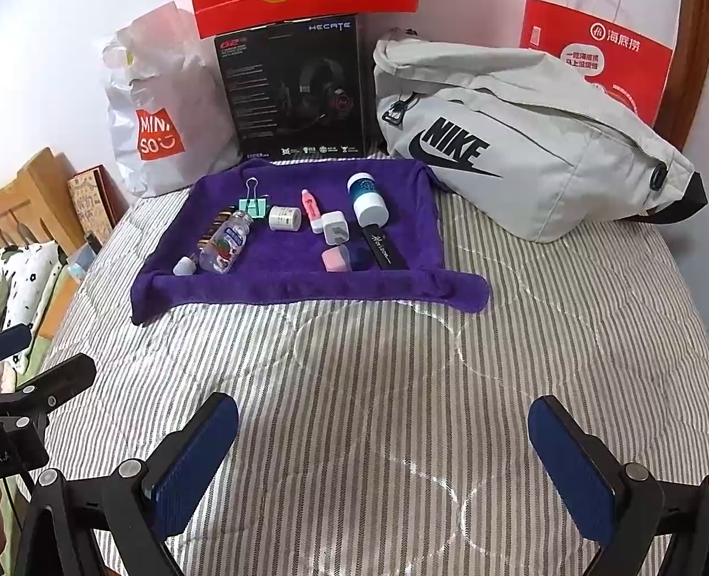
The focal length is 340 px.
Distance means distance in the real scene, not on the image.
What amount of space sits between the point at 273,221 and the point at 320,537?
0.333 meters

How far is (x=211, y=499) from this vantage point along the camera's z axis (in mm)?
225

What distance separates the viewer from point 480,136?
34.0cm

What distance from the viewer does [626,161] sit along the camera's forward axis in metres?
0.244

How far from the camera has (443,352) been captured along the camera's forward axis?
0.967ft

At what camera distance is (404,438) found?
9.76 inches

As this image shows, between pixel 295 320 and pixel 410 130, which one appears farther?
pixel 410 130

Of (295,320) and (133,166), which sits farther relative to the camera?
(133,166)

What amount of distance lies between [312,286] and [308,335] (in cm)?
4.7

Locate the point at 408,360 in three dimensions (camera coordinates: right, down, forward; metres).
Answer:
(0.047, 0.064, 0.293)

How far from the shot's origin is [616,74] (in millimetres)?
306

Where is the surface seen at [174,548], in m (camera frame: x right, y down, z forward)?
(-0.159, 0.215, 0.195)

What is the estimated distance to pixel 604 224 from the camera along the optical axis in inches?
15.03

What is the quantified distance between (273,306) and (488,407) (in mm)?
230

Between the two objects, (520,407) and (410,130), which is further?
(410,130)

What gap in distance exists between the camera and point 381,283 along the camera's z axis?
0.312 metres

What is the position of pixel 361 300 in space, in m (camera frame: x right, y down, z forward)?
(0.007, 0.013, 0.339)

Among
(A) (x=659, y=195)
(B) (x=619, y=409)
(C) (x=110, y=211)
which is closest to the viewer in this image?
(B) (x=619, y=409)

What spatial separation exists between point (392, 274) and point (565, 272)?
0.208 m

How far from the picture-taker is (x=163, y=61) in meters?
0.341

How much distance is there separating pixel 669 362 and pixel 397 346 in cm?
30.8

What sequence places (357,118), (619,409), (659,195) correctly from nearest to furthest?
1. (619,409)
2. (659,195)
3. (357,118)

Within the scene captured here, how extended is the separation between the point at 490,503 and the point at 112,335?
1.449 feet
